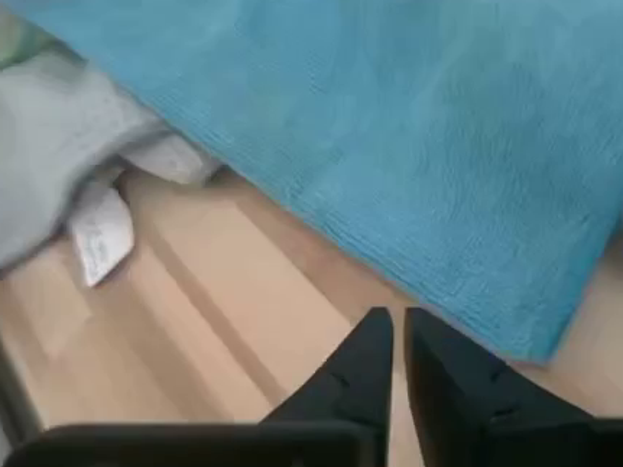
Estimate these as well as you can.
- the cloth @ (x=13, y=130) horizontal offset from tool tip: left by 20.2 cm
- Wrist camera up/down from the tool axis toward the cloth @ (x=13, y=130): up
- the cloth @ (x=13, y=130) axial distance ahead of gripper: 17.0 cm
